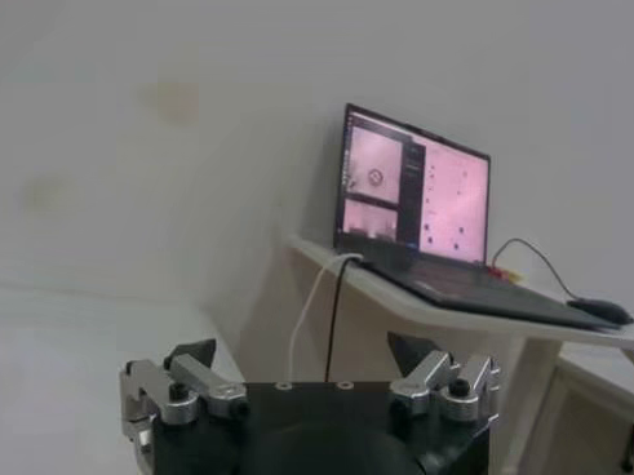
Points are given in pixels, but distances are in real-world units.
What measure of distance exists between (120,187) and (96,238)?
8.6 centimetres

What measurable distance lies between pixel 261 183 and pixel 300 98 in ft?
0.529

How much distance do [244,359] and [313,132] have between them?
1.420ft

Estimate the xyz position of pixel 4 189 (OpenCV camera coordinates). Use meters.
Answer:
(-0.439, -0.068, 0.562)

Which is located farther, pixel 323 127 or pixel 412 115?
pixel 412 115

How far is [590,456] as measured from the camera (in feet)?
3.604

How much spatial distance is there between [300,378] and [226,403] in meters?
0.734

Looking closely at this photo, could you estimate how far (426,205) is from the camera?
80.8 cm

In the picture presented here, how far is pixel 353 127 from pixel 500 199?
0.429m

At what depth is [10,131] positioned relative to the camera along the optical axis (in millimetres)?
554

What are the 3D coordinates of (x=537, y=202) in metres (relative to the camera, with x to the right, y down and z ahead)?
(0.517, -0.083, 1.039)

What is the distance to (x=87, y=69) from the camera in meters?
0.584

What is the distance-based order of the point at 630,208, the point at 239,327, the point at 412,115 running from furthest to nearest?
the point at 630,208, the point at 412,115, the point at 239,327

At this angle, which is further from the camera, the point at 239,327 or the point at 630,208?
the point at 630,208

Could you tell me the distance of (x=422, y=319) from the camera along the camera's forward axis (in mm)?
465

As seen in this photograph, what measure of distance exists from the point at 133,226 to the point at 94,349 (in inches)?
9.22

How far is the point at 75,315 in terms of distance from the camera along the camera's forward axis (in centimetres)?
54.7

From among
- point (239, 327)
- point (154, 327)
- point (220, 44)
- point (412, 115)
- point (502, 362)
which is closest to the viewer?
point (154, 327)

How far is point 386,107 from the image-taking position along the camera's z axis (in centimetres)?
81.6

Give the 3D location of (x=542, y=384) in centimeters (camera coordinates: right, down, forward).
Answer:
(42.8, 27.9, 83.3)

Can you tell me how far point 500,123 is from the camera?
0.940 meters

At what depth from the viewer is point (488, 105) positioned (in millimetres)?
917

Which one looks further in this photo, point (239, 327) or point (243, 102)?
point (239, 327)
